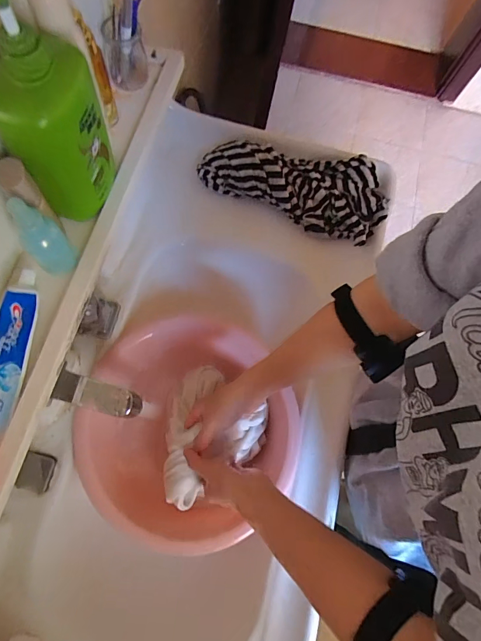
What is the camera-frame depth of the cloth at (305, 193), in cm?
60.6
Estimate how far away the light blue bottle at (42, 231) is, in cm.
38.2
